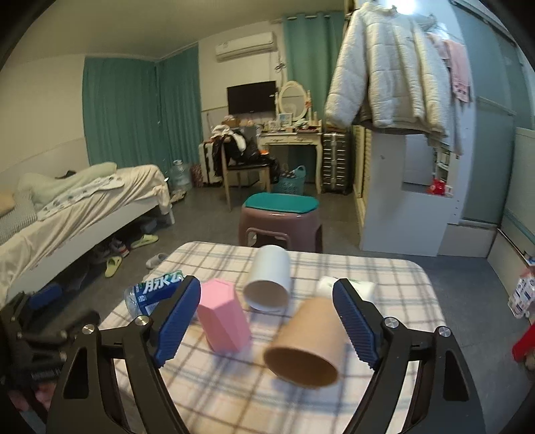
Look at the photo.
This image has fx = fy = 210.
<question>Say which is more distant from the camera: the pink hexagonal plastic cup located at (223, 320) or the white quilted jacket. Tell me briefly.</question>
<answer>Looks like the white quilted jacket.</answer>
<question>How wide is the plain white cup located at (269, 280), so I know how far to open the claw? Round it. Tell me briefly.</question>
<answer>Around 0.07 meters, I'd say.</answer>
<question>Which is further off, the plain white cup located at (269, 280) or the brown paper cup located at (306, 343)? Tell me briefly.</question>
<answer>The plain white cup is more distant.</answer>
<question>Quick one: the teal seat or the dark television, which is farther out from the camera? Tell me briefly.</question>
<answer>The dark television, I'd say.</answer>
